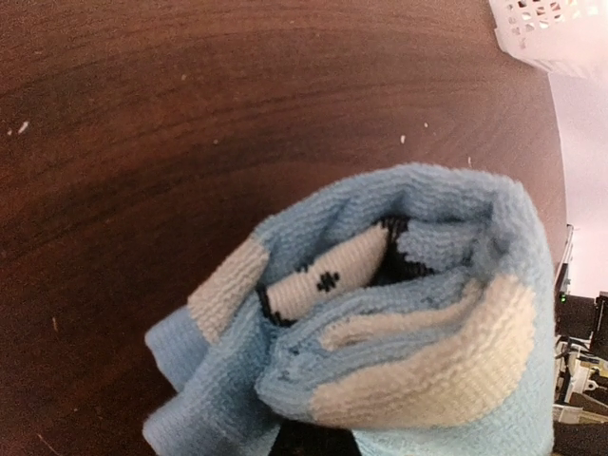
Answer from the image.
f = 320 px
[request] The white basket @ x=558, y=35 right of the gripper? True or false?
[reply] true
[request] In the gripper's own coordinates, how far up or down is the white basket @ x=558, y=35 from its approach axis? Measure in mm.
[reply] up by 161
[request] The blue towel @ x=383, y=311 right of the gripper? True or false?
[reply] true
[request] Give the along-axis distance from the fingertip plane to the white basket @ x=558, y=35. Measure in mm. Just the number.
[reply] 147
